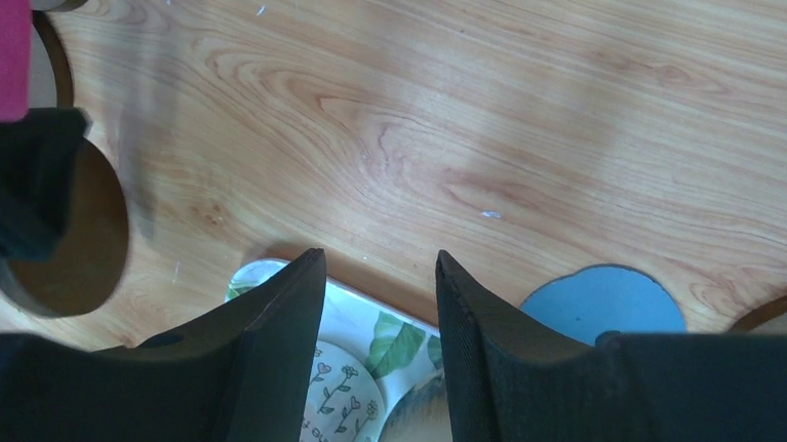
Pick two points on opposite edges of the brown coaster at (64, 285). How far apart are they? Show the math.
True span: about 9.3 cm
Edges: (31, 311), (120, 185)
Span in the image = sqrt((120 - 31)^2 + (311 - 185)^2) = 154 px
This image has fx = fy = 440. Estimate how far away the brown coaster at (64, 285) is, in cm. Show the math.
Depth = focal length * true span / span in the image = 440 * 9.3 / 154 = 26.6 cm
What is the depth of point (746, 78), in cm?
17.5
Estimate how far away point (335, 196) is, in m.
0.26
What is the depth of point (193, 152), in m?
0.28
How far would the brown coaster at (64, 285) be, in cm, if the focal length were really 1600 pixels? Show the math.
Depth = focal length * true span / span in the image = 1600 * 9.3 / 154 = 96.6 cm
